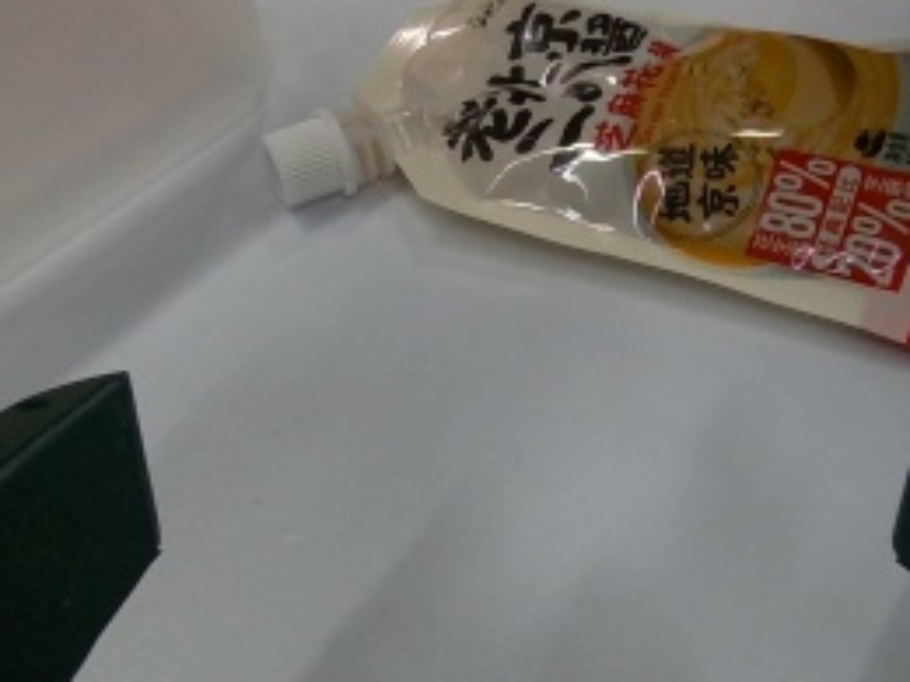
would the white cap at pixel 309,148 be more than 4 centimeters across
no
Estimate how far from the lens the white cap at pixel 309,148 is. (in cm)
17.3 centimeters
